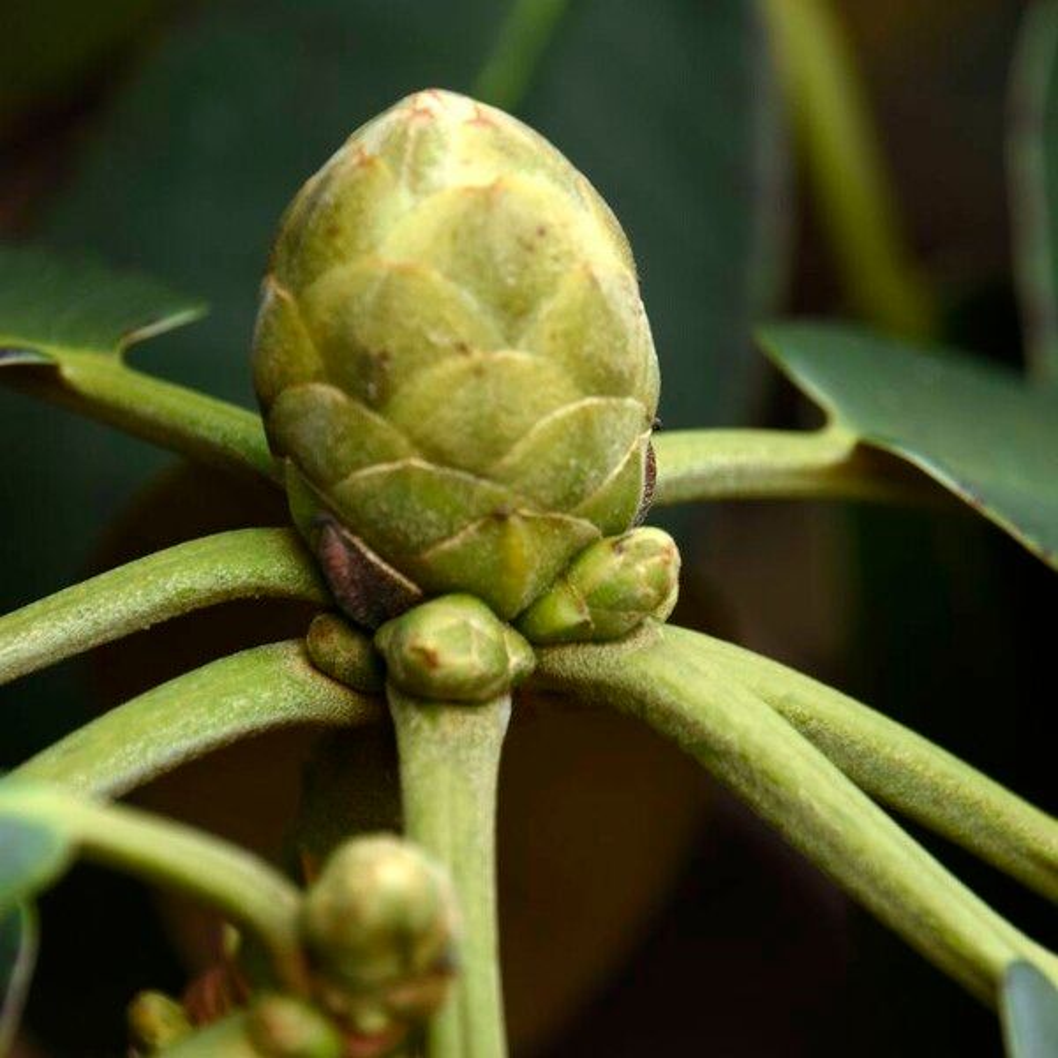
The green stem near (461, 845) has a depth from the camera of 0.158m.
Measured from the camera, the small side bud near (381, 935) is 0.142m away.
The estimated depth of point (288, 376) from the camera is 0.174m.
